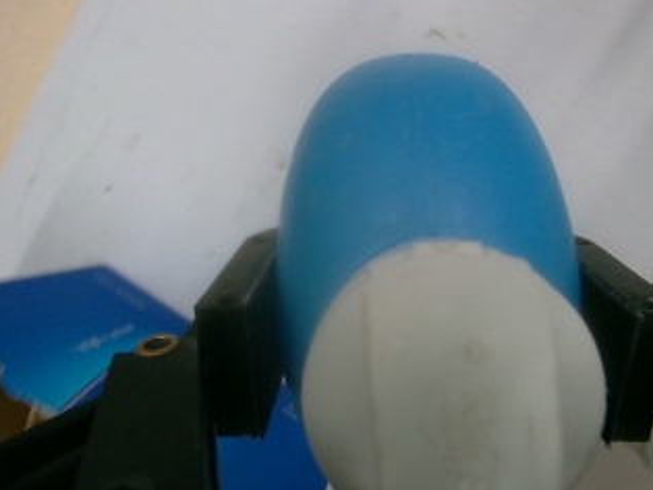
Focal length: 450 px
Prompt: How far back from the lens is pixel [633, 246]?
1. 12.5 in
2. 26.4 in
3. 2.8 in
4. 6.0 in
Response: 1.

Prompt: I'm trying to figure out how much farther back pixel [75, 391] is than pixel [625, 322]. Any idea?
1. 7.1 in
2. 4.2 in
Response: 1.

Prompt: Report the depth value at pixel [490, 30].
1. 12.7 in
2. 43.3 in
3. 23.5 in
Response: 1.

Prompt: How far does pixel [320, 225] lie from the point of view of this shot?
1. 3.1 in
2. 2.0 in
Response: 1.

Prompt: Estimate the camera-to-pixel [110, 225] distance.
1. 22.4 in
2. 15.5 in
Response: 2.

